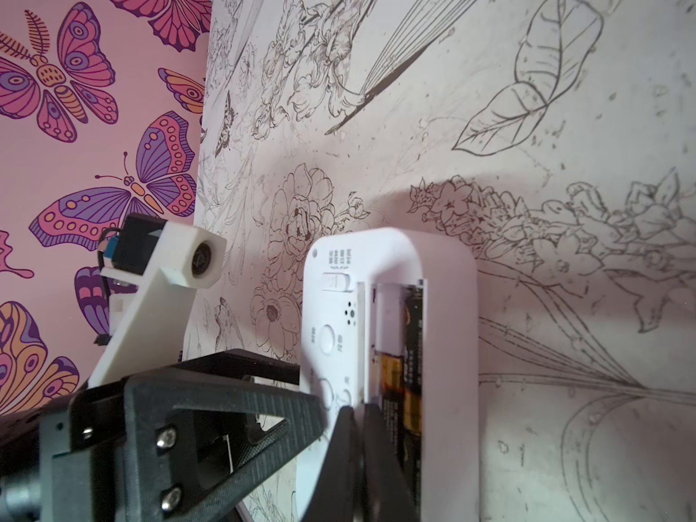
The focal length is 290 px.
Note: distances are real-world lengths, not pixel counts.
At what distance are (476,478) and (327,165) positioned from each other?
0.649 feet

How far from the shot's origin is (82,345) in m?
0.517

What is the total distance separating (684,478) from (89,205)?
69.9 cm

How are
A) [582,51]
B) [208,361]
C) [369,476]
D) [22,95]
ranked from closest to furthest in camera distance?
1. [369,476]
2. [582,51]
3. [208,361]
4. [22,95]

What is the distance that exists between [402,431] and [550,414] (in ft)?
0.184

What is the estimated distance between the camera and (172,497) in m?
0.118

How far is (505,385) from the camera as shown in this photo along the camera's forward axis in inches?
4.71

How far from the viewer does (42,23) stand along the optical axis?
0.464m

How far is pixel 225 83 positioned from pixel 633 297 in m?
0.505

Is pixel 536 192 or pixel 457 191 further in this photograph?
pixel 457 191

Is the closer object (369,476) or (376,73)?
(369,476)

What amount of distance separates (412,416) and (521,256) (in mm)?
73

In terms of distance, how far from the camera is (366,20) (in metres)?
0.199

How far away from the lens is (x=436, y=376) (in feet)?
0.335

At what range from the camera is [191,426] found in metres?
0.133

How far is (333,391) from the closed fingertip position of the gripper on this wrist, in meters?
0.034

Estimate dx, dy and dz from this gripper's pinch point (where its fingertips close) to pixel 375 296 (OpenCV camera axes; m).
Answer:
(0.007, -0.036, 0.019)

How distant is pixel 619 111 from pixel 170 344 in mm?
232

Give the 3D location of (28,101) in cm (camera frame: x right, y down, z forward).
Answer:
(-48.5, -22.6, 46.0)

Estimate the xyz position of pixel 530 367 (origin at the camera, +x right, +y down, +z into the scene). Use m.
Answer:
(0.072, 0.039, 0.113)

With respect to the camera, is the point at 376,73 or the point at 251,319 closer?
the point at 376,73

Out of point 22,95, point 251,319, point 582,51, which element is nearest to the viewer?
point 582,51

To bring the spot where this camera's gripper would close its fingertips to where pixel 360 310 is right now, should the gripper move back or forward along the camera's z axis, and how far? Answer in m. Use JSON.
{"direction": "forward", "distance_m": 0.023}

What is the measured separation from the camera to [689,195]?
0.083 m

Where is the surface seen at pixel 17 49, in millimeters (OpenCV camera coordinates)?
(-493, -294, 450)

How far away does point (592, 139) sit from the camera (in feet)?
0.332

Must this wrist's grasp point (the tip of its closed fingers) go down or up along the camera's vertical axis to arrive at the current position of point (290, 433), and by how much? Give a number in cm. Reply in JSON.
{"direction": "down", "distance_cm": 1.8}
